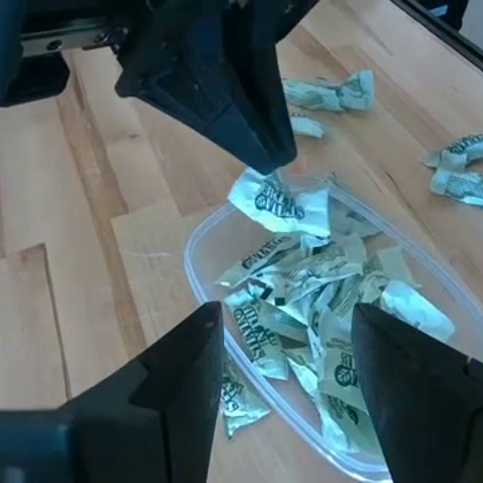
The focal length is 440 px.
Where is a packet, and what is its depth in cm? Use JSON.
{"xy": [404, 303], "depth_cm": 18.7}
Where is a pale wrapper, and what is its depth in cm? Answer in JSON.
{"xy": [479, 189], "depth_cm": 27.0}
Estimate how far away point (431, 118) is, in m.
0.325
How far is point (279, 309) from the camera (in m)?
0.215
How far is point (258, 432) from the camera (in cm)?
20.6
